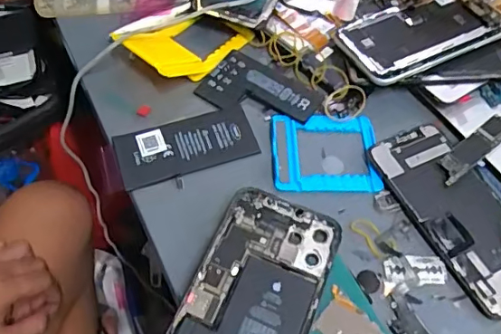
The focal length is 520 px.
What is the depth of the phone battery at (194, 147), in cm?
41.1
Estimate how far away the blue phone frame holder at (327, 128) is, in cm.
40.8
